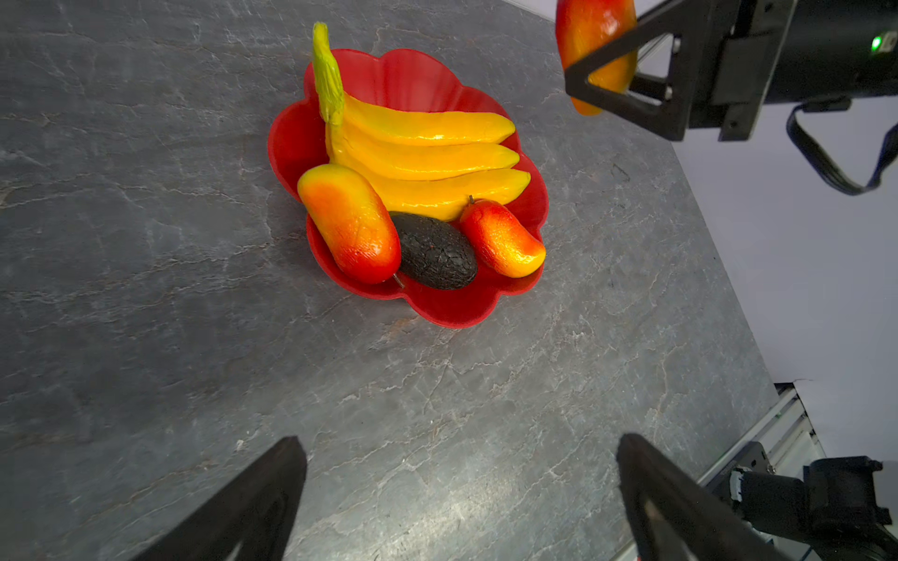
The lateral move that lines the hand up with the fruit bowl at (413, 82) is 1.4 inches to the left.
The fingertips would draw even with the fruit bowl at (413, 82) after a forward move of 12.2 inches.
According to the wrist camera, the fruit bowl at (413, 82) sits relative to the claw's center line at 4.3 inches up.
